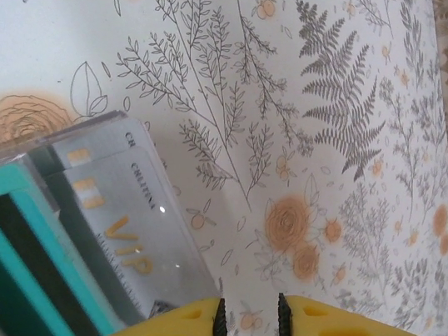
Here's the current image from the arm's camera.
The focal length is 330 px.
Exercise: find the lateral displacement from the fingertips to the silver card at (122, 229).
Left by 4.8 cm

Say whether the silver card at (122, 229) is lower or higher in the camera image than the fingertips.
Higher

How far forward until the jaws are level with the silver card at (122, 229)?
3.5 cm

